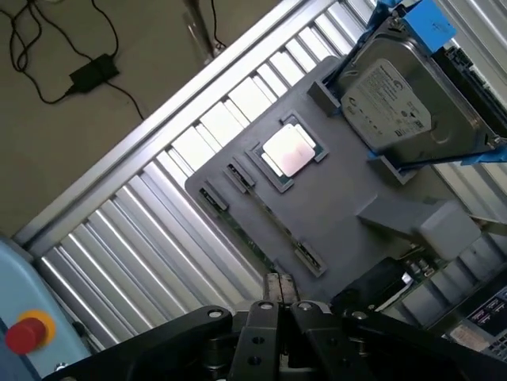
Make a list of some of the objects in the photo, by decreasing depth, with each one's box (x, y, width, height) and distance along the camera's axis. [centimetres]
1. black plastic part: [70, 54, 50, 40], 116.2 cm
2. gray plastic tray: [185, 57, 269, 243], 32.4 cm
3. computer processor: [261, 124, 55, 53], 30.8 cm
4. gray plastic block: [368, 156, 49, 30], 29.5 cm
5. gray plastic block: [308, 81, 33, 36], 29.4 cm
6. red emergency stop button: [6, 318, 41, 37], 27.7 cm
7. black plastic part: [331, 257, 75, 57], 26.3 cm
8. computer processor: [328, 8, 179, 159], 21.0 cm
9. gray plastic block: [358, 197, 123, 63], 18.6 cm
10. black plastic part: [433, 47, 74, 90], 17.4 cm
11. blue plastic bracket: [403, 0, 53, 54], 16.6 cm

